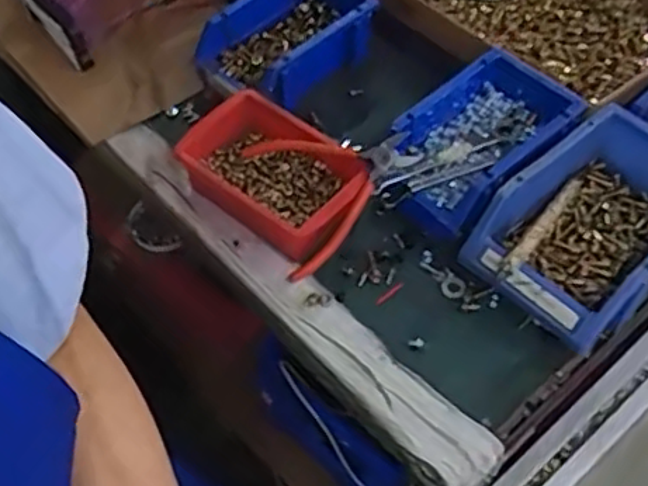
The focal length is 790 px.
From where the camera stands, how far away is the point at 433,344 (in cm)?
63.6

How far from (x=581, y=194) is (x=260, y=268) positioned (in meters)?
0.277

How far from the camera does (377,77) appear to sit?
31.67 inches

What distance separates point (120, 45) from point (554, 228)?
602 millimetres

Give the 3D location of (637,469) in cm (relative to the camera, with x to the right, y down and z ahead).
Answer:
(23.0, 16.8, 61.0)

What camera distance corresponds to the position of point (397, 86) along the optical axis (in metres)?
0.801

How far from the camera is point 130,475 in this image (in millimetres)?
374

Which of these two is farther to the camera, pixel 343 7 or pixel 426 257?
pixel 343 7

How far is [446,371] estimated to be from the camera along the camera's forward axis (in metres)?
0.622

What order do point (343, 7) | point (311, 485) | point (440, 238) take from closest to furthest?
1. point (440, 238)
2. point (343, 7)
3. point (311, 485)

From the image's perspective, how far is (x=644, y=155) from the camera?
66.9 cm

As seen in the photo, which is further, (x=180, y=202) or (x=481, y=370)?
(x=180, y=202)

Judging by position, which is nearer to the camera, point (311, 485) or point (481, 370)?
point (481, 370)

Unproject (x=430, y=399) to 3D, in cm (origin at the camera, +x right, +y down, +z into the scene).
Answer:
(7.9, 11.8, 60.5)

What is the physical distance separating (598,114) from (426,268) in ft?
0.619

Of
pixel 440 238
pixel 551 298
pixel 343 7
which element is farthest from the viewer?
pixel 343 7

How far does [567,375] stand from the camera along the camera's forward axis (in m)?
0.620

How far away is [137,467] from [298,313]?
0.284 metres

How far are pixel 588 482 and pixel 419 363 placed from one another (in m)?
0.148

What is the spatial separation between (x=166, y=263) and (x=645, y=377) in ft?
2.110

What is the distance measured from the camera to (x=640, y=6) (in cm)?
78.3

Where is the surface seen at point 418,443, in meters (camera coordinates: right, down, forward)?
(0.067, 0.146, 0.585)

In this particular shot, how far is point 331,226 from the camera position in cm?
66.1
